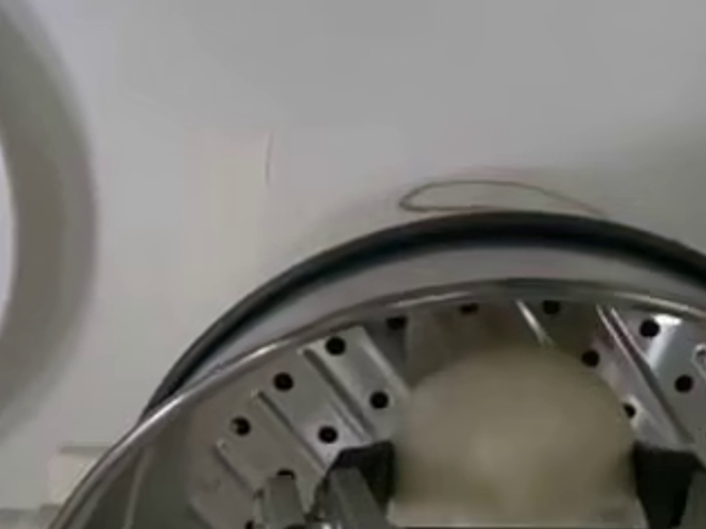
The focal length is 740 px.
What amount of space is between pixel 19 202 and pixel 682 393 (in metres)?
0.33

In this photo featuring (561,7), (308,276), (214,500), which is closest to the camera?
(308,276)

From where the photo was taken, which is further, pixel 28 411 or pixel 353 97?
pixel 28 411

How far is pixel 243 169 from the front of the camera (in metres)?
0.39

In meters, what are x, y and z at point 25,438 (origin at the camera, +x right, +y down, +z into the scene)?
(-0.179, 0.097, 0.439)

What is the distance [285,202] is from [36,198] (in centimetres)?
12.4

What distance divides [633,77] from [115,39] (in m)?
0.26

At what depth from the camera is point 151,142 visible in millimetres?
391

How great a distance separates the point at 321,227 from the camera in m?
0.40

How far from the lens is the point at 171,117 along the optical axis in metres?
0.39

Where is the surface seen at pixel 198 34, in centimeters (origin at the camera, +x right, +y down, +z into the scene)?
(-7.3, -11.1, 37.6)

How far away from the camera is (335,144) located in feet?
1.26

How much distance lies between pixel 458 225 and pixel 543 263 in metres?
0.03

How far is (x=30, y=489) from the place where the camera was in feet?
1.47

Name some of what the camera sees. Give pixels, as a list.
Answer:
- bun (516, 431)

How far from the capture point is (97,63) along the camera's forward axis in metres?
0.38

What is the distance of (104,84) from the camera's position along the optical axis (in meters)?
0.39

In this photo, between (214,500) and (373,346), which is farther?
(214,500)
